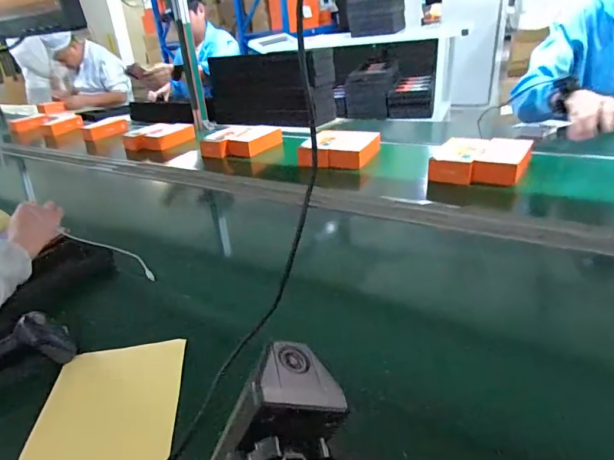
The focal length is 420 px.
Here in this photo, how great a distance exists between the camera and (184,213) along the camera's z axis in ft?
6.358

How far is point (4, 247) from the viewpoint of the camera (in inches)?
26.96

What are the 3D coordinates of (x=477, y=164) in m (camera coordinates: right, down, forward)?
(0.397, -0.154, 1.027)

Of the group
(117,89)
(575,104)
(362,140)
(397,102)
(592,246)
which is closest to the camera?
(592,246)

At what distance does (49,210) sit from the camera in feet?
2.576

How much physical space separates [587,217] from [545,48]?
0.557 metres

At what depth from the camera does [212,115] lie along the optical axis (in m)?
1.744

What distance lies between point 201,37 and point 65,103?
114.8cm

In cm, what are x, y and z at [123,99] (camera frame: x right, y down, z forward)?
(-118.5, -83.8, 258.1)

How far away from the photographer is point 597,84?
4.363 feet

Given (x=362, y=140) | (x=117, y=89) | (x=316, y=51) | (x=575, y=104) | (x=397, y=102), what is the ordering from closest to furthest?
1. (x=575, y=104)
2. (x=362, y=140)
3. (x=316, y=51)
4. (x=397, y=102)
5. (x=117, y=89)

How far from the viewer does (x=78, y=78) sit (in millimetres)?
2457

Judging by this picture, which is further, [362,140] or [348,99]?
[348,99]

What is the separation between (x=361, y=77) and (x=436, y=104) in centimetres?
43.2

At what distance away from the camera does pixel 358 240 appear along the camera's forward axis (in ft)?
3.137

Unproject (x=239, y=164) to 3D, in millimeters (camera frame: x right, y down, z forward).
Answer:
(-227, -218, 1380)

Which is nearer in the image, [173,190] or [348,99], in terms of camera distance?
[173,190]

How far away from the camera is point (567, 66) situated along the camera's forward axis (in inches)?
49.41

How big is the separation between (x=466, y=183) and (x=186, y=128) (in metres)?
1.085

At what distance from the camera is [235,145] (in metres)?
1.364

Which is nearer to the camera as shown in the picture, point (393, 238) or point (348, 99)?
point (393, 238)

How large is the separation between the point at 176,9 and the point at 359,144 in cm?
88.1

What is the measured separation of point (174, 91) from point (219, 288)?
142.2 cm
